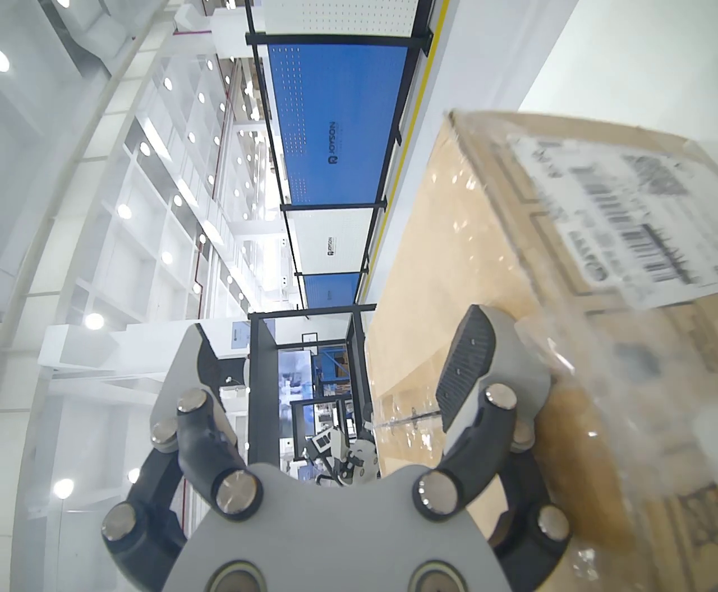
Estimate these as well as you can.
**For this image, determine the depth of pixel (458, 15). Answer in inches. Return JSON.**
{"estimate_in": 54.4}

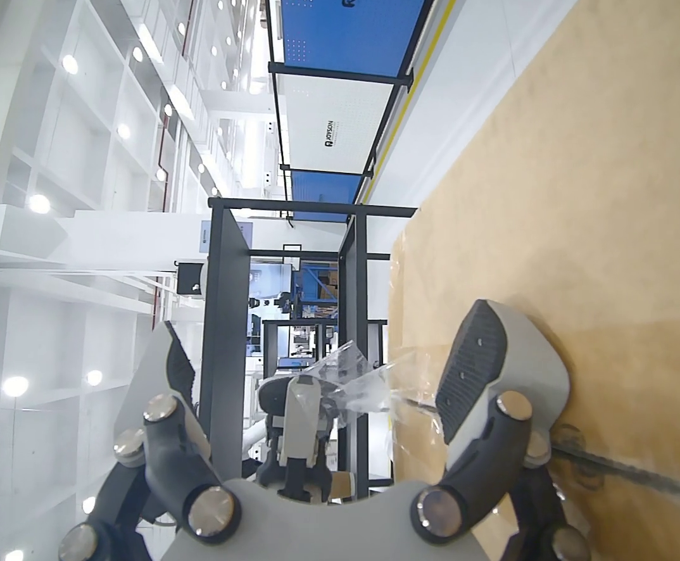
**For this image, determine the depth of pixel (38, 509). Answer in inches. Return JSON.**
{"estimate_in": 126.8}

